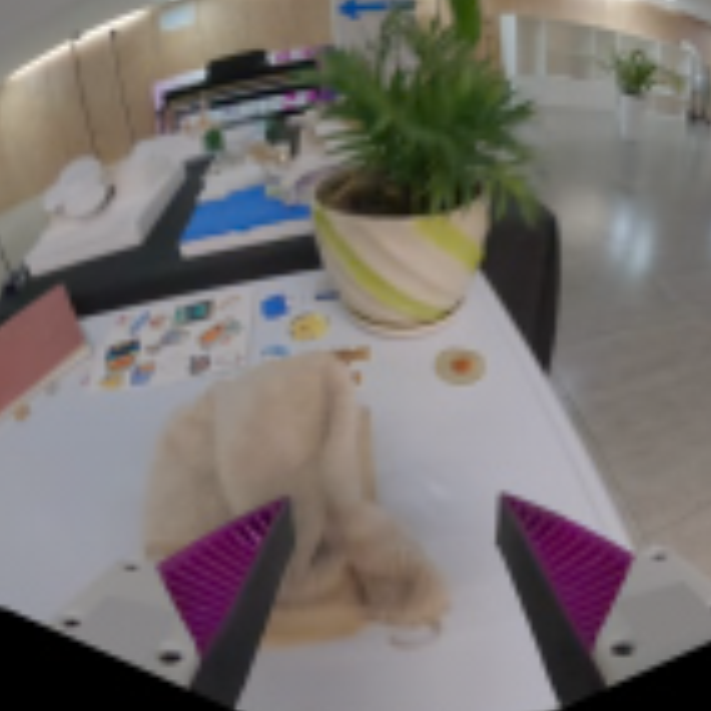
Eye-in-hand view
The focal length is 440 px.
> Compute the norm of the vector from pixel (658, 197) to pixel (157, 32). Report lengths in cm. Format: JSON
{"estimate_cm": 586.6}
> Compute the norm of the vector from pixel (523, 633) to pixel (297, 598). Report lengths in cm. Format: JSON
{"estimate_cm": 15.2}
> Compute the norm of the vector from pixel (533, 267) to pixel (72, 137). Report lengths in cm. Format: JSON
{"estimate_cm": 639.6}
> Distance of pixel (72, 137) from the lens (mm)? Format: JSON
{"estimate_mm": 4521}
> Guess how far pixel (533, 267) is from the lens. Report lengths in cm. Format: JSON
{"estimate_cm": 74.1}
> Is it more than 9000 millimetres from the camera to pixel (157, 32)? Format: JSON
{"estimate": false}
